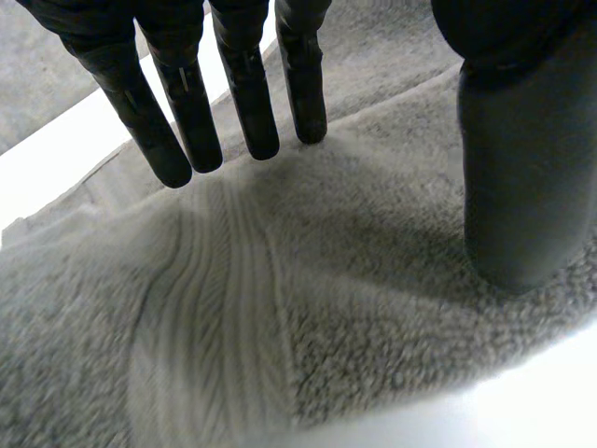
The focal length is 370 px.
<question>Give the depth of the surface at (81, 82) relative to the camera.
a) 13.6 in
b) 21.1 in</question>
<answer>b</answer>
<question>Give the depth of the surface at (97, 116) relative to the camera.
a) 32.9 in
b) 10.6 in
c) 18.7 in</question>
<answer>c</answer>
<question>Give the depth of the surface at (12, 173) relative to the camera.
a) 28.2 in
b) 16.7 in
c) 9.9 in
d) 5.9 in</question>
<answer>b</answer>
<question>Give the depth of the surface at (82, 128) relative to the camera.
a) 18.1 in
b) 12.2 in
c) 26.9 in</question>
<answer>a</answer>
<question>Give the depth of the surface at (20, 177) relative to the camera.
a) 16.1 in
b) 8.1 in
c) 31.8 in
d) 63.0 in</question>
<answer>a</answer>
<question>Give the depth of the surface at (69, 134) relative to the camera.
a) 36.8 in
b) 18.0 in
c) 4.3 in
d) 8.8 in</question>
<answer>b</answer>
